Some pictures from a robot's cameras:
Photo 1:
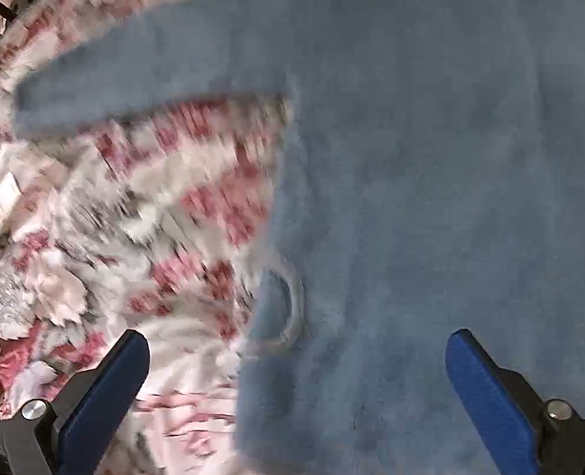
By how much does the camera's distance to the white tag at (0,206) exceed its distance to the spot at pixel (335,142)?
7.8 centimeters

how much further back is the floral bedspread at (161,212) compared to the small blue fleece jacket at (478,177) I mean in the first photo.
6.5 centimeters

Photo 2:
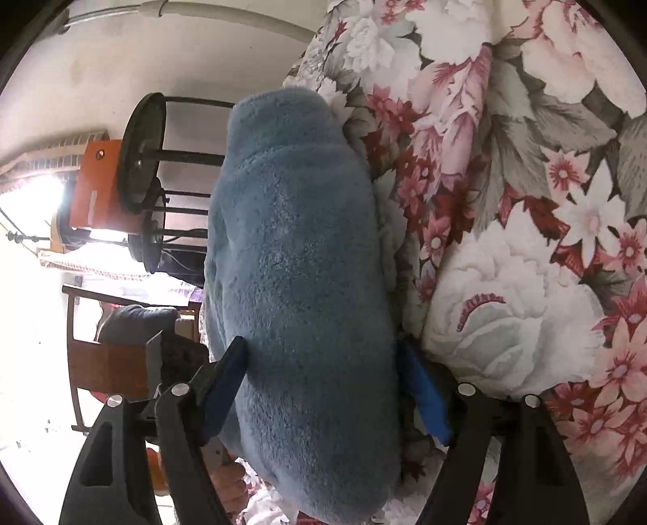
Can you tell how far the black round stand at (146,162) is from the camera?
52.4 centimeters

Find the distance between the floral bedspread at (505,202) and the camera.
6.9 centimeters

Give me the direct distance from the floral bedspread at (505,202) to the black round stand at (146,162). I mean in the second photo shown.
79.2 centimeters

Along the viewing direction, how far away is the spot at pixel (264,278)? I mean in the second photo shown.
11.4 centimeters

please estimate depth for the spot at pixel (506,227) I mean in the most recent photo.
7.0 centimeters

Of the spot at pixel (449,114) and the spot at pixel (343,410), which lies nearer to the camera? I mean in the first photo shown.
The spot at pixel (343,410)

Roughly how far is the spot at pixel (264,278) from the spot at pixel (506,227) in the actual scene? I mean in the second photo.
10.4 centimeters

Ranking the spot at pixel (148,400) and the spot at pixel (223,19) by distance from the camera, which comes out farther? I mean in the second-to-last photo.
The spot at pixel (223,19)

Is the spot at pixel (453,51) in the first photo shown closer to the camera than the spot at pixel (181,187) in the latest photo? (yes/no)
Yes

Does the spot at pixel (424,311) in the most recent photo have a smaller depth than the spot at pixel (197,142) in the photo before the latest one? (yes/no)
Yes

